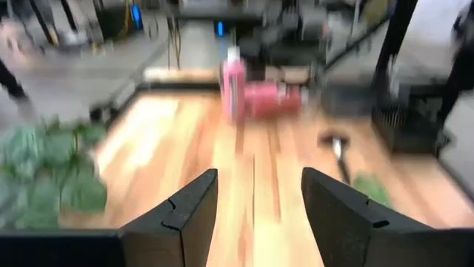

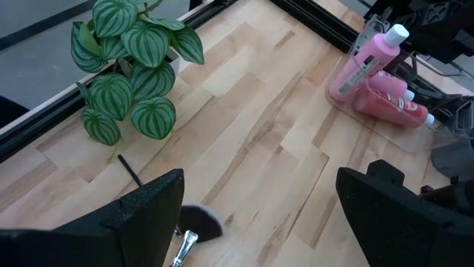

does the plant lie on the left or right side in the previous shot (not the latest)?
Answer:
Left.
